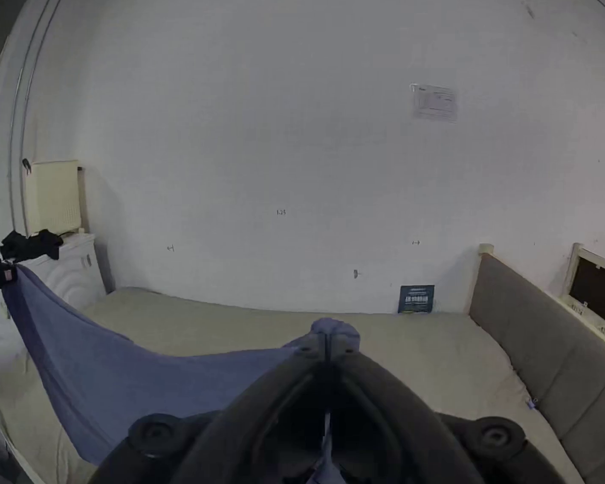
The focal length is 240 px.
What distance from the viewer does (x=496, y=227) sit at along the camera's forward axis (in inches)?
36.05

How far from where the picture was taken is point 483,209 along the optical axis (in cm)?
90.8

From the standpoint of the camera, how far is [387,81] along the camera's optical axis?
838mm

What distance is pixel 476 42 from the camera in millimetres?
680

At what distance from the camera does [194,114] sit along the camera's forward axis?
39.46 inches

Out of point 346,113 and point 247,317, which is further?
point 247,317

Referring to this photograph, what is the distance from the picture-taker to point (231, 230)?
1118 mm

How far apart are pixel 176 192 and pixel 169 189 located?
55 millimetres

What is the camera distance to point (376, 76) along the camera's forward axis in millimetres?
841

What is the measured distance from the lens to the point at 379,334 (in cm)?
91.6

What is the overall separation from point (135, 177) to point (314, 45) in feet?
3.763

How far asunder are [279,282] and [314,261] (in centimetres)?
20.0

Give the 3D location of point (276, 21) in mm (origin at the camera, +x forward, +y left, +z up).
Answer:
(821, 158, 1026)

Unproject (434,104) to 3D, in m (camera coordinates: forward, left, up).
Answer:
(0.828, -0.558, 0.599)

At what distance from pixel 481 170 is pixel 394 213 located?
1.559ft

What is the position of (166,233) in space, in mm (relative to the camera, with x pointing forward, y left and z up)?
(1186, 732, 41)

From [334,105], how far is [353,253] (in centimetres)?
65.3

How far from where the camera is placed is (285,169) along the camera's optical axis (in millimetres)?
1010

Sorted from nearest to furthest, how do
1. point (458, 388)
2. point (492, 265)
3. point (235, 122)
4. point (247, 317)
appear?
1. point (458, 388)
2. point (492, 265)
3. point (235, 122)
4. point (247, 317)

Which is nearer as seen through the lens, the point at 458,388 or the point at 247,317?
the point at 458,388

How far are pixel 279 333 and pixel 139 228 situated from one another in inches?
38.95

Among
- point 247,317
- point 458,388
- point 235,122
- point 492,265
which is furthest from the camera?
point 247,317

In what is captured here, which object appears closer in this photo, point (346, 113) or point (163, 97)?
point (346, 113)
